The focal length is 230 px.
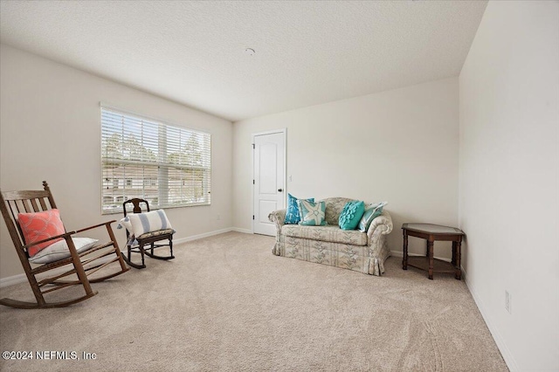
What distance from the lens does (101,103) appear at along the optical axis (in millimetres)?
3199

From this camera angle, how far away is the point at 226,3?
1.88 m

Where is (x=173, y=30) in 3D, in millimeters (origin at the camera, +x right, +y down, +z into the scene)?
(-1028, -1510, 2201)

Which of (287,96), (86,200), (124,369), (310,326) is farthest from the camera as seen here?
(287,96)

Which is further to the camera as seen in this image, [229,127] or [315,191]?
[229,127]

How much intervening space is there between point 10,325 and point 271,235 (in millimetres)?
3623

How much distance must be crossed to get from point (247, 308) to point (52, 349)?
1.32 m

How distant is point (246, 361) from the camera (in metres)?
1.40

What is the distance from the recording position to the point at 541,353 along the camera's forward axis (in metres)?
1.07

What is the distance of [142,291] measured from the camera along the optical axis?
7.66 ft

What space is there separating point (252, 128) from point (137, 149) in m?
2.32

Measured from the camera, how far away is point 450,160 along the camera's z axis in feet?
10.5

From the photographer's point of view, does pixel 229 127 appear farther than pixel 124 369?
Yes

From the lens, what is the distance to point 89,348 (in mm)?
1511

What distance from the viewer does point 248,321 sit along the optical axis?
1.81m

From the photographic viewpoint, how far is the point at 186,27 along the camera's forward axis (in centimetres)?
216

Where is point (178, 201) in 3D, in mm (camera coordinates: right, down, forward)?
(-1905, 289, 4293)

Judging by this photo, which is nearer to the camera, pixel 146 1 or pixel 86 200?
pixel 146 1

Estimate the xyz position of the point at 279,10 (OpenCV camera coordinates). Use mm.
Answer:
(-4, -1511, 1962)

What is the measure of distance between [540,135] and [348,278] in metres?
2.12

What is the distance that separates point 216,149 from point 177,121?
100cm

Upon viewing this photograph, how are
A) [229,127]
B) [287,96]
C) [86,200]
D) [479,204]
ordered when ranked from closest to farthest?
[479,204], [86,200], [287,96], [229,127]

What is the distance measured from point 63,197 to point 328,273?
3492 mm
